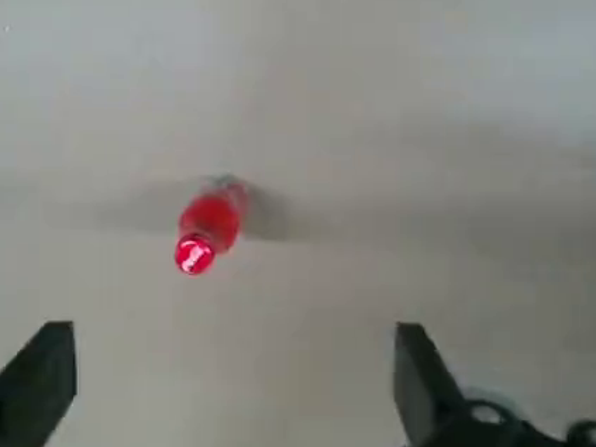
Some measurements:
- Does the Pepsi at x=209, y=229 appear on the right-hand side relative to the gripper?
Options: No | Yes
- No
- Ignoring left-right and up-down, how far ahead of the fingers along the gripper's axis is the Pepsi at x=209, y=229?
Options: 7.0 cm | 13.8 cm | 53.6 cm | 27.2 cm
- 27.2 cm
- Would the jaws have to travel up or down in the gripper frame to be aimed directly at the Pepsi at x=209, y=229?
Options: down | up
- down
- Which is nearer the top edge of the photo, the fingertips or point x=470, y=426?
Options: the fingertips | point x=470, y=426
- the fingertips
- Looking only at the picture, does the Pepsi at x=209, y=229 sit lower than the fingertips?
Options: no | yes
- no
